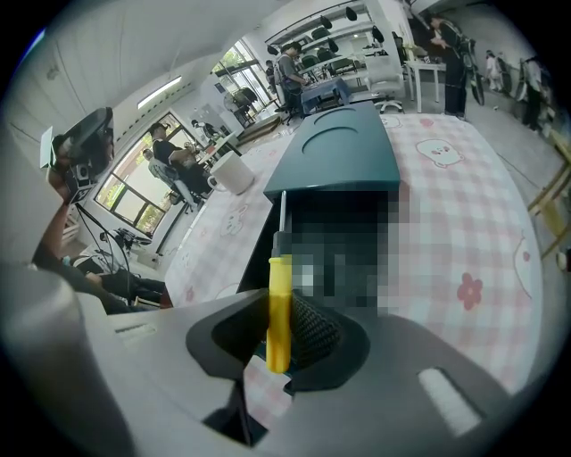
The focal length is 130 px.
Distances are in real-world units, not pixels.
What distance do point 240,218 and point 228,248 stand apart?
0.073 m

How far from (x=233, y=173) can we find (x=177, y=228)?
4470mm

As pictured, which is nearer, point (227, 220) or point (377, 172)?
point (377, 172)

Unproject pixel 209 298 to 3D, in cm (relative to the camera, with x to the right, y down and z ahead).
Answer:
(-13.7, 13.7, 21.8)

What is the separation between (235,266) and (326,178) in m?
0.199

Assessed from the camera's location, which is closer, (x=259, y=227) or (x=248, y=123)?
(x=259, y=227)

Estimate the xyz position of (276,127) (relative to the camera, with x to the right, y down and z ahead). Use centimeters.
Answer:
(-16.8, -275.2, 328.8)

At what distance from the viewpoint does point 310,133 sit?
7.75 inches

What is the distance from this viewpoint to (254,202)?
0.978ft

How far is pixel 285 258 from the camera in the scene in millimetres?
107

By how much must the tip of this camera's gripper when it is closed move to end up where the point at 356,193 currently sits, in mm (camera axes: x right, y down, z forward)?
(82, -86, 19)

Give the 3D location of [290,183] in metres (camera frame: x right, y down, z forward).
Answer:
(0.010, -0.049, 0.152)

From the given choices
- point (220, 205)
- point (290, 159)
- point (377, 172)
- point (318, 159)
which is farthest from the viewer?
point (220, 205)

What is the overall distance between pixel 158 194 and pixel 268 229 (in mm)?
5368

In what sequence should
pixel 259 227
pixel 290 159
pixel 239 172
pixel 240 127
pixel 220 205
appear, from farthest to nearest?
pixel 240 127 → pixel 220 205 → pixel 239 172 → pixel 259 227 → pixel 290 159

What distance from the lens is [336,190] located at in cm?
12.5

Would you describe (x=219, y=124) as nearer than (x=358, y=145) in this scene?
No

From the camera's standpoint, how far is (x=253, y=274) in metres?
0.149

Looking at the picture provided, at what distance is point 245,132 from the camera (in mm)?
4148

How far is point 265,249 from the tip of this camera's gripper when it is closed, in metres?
0.060

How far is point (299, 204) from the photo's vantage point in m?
0.163

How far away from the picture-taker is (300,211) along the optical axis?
16.4 cm

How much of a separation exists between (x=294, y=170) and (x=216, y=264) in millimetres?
232

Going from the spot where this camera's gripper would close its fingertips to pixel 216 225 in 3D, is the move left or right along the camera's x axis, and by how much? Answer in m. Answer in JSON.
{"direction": "left", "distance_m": 0.168}

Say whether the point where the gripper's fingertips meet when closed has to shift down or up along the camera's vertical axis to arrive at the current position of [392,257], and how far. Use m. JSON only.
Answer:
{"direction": "up", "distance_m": 0.019}

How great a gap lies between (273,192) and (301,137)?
12.2 cm

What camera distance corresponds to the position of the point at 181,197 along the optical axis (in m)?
3.071
